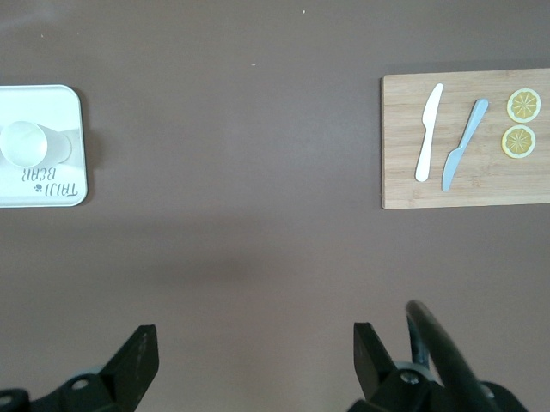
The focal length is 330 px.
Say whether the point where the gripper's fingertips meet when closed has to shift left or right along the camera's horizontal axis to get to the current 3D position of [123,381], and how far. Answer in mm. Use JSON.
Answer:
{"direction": "left", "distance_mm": 43}

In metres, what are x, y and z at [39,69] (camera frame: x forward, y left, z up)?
(0.598, 0.431, 0.252)

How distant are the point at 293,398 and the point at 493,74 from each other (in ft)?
2.351

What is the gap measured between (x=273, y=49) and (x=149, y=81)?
9.08 inches

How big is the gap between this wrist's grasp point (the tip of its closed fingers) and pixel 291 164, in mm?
471

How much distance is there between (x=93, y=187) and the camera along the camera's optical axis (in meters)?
0.622

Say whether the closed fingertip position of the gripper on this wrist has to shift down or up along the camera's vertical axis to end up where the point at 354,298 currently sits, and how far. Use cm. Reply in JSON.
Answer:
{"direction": "down", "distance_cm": 11.5}

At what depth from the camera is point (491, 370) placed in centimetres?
65.1

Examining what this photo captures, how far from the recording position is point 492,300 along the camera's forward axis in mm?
636

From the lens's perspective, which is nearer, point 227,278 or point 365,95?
point 365,95

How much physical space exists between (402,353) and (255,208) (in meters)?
0.406

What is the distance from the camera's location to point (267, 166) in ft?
2.013

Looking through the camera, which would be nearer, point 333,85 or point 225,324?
point 333,85

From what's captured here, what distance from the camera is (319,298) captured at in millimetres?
640

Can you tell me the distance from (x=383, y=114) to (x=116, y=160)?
0.496 meters

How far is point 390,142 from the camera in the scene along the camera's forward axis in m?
0.594

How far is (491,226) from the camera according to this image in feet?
2.034

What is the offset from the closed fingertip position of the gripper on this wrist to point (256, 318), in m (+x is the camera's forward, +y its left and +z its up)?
(0.482, 0.029, -0.157)

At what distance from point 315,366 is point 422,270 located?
27.9 cm

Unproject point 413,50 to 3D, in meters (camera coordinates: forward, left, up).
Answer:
(0.587, -0.243, 0.280)

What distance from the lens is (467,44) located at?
585 millimetres

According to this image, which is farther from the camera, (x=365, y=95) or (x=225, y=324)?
(x=225, y=324)

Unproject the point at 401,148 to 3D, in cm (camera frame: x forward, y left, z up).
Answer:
(59.5, -22.4, 10.5)

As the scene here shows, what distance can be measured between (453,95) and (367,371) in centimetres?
59.7

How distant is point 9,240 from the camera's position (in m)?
0.634
